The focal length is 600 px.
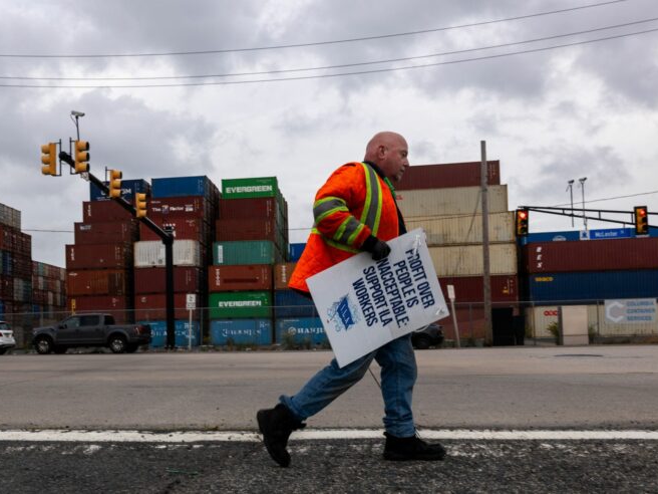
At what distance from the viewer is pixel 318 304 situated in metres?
3.18

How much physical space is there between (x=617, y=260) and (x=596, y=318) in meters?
7.03

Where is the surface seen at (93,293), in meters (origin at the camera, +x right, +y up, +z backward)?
(-12.73, -2.52, -32.72)

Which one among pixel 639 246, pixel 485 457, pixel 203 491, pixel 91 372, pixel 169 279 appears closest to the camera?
pixel 203 491

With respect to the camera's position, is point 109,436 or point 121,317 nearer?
point 109,436

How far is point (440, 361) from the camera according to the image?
11841mm

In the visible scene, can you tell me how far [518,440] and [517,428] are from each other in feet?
1.89

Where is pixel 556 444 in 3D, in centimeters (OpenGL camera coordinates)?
(127, -111, -338)

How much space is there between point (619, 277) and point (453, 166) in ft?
33.6

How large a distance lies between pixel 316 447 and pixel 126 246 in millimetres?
32477

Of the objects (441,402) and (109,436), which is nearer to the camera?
(109,436)

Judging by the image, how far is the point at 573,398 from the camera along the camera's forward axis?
5.57m

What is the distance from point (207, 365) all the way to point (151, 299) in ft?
70.6

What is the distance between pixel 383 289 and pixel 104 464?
1710 mm

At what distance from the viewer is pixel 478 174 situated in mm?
33085

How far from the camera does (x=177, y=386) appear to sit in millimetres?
7490

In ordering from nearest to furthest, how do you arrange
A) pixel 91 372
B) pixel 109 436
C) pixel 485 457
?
1. pixel 485 457
2. pixel 109 436
3. pixel 91 372

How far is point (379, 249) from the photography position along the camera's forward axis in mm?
3036

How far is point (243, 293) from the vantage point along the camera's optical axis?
31.0m

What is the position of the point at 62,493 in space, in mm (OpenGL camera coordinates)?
(-1172, -1083, -2660)

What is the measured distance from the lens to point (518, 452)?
3214mm

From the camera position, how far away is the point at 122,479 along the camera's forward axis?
9.35 feet

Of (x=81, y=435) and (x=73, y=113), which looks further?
(x=73, y=113)
